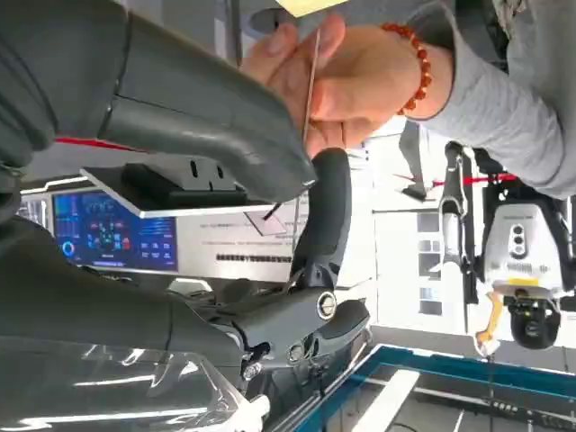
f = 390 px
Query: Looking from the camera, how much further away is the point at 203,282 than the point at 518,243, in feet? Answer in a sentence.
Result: The difference in camera distance, the point at 203,282 minus the point at 518,243, is 16.6 feet.
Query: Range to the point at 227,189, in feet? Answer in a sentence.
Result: The camera sees the point at 227,189 at a depth of 3.9 feet.
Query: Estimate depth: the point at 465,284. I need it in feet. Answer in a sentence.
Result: The point at 465,284 lies at roughly 18.3 feet from the camera.
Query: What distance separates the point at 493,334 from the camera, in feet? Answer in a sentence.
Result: In this image, the depth of the point at 493,334 is roughly 5.4 feet.
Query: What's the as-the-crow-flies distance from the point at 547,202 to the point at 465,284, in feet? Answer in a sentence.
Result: The direct distance between the point at 547,202 and the point at 465,284 works out to 14.6 feet.
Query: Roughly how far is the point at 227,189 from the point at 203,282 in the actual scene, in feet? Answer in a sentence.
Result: From the point at 227,189 to the point at 203,282 it is 18.7 feet.
